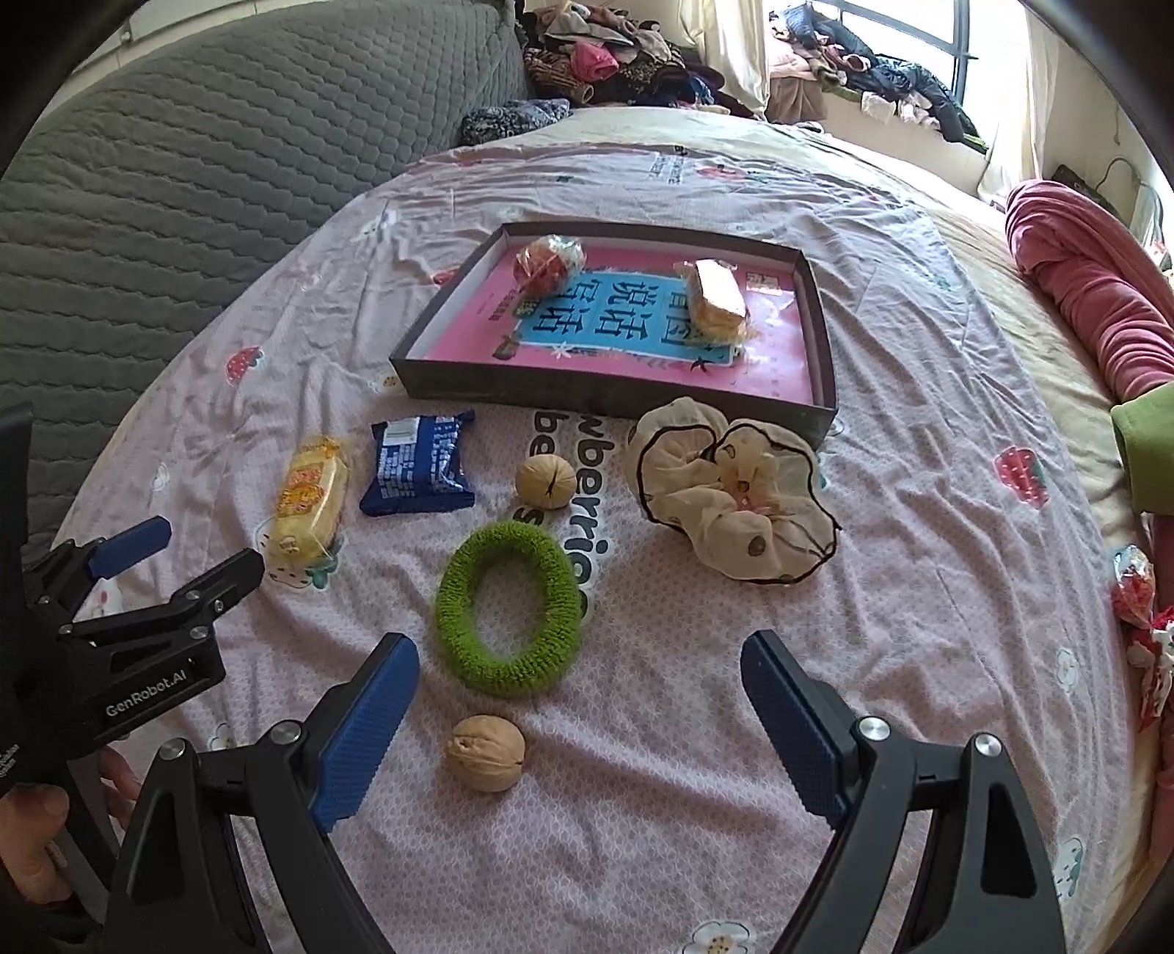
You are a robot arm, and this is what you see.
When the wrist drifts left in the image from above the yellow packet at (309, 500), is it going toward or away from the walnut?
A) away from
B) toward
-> A
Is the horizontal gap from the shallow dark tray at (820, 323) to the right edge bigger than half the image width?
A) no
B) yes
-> A
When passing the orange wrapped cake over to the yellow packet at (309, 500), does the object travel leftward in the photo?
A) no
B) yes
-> B
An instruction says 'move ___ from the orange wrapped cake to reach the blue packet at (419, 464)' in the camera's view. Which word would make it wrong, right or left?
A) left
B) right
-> B
